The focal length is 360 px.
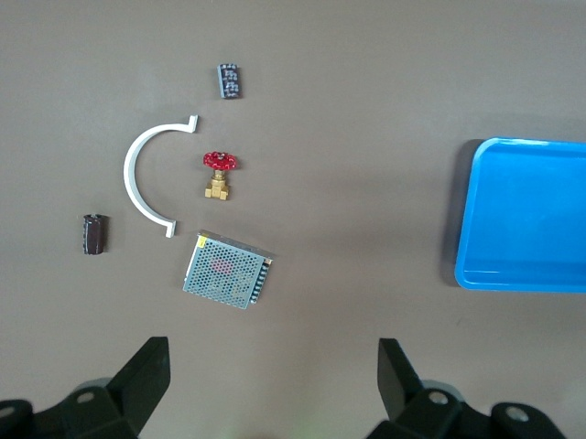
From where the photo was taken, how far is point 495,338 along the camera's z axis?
2.242 feet

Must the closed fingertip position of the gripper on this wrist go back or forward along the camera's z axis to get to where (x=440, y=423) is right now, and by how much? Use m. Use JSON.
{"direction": "back", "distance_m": 0.071}

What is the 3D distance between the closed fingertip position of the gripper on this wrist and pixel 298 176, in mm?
450

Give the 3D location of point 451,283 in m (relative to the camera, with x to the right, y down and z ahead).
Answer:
(0.288, 0.110, 0.652)

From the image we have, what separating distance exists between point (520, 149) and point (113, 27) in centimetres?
67.2

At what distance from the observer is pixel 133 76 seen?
1.776 feet

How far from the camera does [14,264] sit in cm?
59.1

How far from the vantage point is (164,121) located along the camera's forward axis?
0.56 metres

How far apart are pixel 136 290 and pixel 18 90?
35.9 cm

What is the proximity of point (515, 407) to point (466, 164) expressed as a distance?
0.58 meters

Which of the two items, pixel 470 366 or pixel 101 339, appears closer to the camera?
pixel 101 339

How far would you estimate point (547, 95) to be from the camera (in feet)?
1.94

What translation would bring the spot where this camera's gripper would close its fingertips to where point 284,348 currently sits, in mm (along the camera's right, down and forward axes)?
(-11, 171, 493)

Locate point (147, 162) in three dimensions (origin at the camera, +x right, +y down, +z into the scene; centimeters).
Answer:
(-23.9, -9.9, 57.1)

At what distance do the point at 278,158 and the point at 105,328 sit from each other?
429 mm

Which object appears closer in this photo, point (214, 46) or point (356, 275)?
point (214, 46)

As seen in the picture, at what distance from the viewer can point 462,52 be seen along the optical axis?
1.857ft

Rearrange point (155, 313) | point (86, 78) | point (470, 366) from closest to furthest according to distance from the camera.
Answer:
point (86, 78), point (155, 313), point (470, 366)

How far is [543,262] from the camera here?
0.65 meters

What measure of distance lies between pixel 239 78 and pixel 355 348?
518mm

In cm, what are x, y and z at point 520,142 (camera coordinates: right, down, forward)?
(36.4, -13.2, 57.0)

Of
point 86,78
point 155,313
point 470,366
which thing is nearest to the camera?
point 86,78

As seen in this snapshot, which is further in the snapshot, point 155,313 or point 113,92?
point 155,313

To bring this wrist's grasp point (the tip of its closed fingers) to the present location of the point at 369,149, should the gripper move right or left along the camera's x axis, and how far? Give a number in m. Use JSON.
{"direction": "right", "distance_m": 0.132}

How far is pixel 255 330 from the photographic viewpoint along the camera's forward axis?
645mm

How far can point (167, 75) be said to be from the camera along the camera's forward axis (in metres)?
0.54

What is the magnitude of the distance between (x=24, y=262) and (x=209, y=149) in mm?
367
